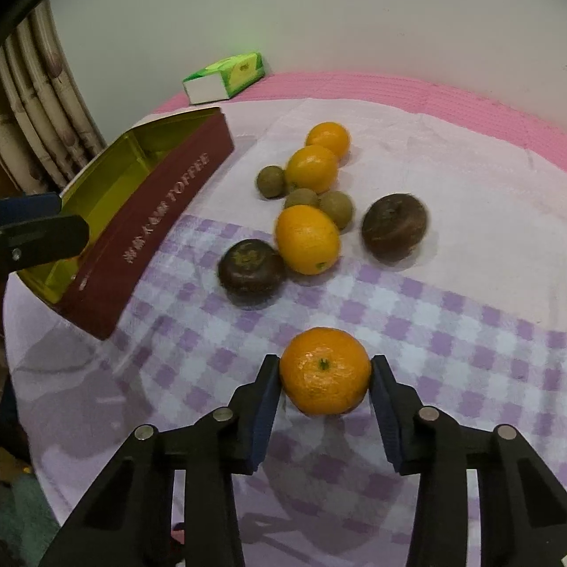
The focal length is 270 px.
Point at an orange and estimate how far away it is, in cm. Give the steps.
Pixel: (324, 366)
Edge pixels: (280, 373), (370, 368)
Size in pixels = sqrt((370 - 280)**2 + (373 - 368)**2) = 90 px
True size ~ 3.6 cm
Distance = focal length * true size / size in pixels = 270 * 3.6 / 90 = 10.8 cm
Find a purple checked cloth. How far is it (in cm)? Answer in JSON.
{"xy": [324, 500], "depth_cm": 9.8}
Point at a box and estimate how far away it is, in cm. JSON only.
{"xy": [227, 77], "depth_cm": 32.2}
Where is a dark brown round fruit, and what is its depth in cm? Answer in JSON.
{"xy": [396, 221], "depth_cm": 14.1}
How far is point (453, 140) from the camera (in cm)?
22.9
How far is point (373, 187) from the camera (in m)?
0.194
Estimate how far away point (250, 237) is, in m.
0.177
